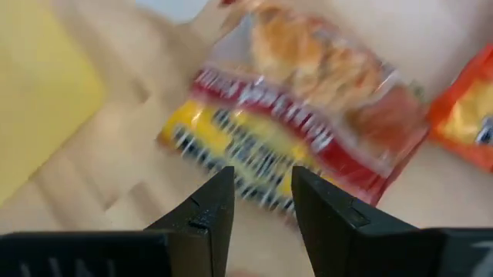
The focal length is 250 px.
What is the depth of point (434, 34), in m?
0.144
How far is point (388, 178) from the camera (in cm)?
12.8
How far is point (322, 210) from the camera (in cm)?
8.2
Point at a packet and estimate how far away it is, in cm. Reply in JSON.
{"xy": [300, 102], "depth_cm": 12.6}
